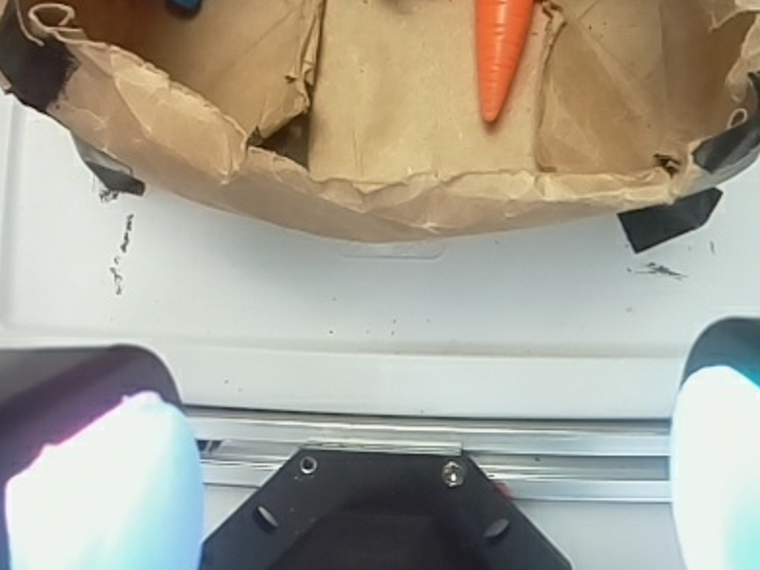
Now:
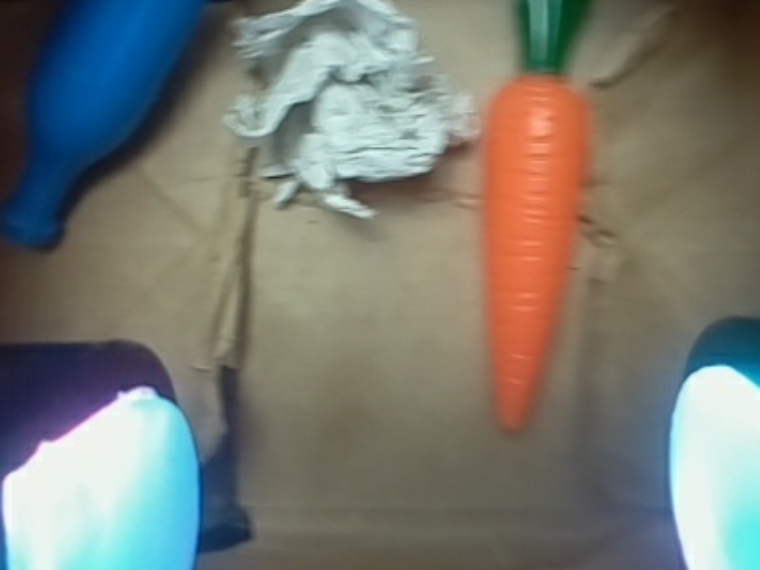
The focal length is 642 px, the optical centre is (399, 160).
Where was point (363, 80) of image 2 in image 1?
out of view
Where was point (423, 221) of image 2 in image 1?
[438, 3]
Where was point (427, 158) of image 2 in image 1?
out of view
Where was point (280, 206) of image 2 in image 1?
out of view
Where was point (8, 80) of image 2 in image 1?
out of view
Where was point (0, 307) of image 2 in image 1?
[155, 53]
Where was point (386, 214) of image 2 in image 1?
out of view
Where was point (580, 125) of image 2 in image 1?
out of view
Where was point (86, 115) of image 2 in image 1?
out of view
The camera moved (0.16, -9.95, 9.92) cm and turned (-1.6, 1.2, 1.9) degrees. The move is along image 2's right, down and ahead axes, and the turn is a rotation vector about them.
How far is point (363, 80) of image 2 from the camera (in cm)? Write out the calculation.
Same point in image 1: out of view, so can't triangulate
Depth by eye ≈ 16.7 cm
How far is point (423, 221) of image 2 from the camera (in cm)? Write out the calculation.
Same point in image 1: (438, 3)
Lens distortion: small
With the camera's turn undone = (438, 3) rotated by (1.6, -1.2, -1.9) degrees = (419, -17)
Parallax in y = -17 - 221 = -238 px
Pixels from centre = -17 - 160 = -177 px
Depth = (focal length × move down - pixels from centre × move ahead) / parallax = (642 × (-9.95) - (-177) × 9.92) / (-238) = (-6387.9 - (-1755.84)) / (-238) = -4632.06 / (-238) = 19.5 cm
